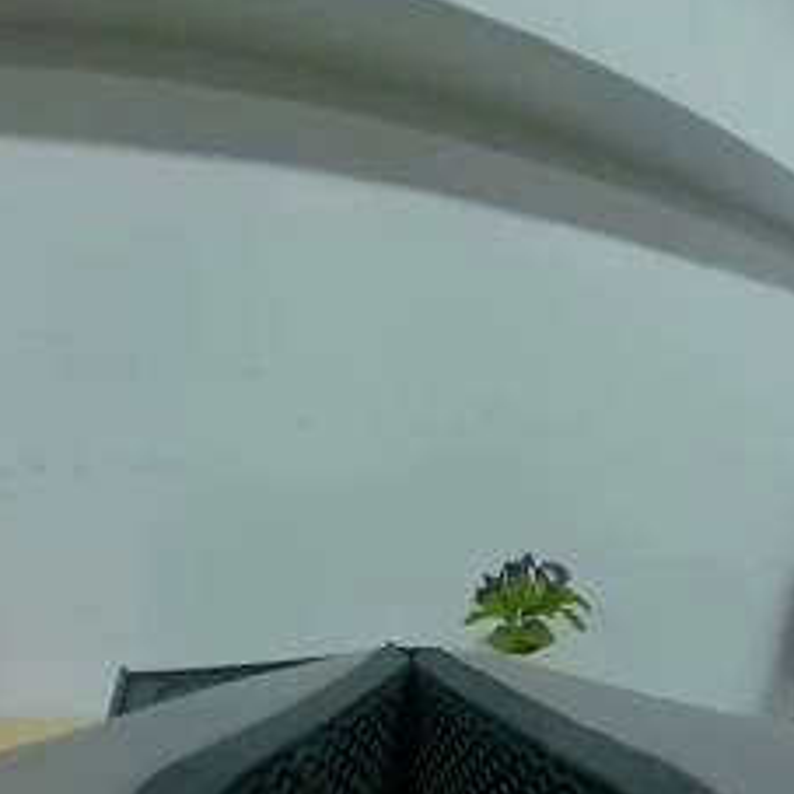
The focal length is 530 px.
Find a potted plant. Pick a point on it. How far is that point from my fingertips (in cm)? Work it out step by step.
Where the fingertips would meet: pixel (444, 626), depth: about 11.0 cm
Potted plant: pixel (529, 596), depth: about 48.0 cm
Ahead = object depth - fingertip depth = 48.0 - 11.0 = 37.0 cm
Right of the fingertips: about 10.9 cm
Down from the fingertips: about 15.1 cm
Distance = sqrt(ahead^2 + right^2 + down^2) = sqrt(37.0^2 + 10.9^2 + 15.1^2) = 41.4 cm
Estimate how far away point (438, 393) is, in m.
0.628
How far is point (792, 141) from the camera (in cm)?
86.9
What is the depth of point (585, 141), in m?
0.799
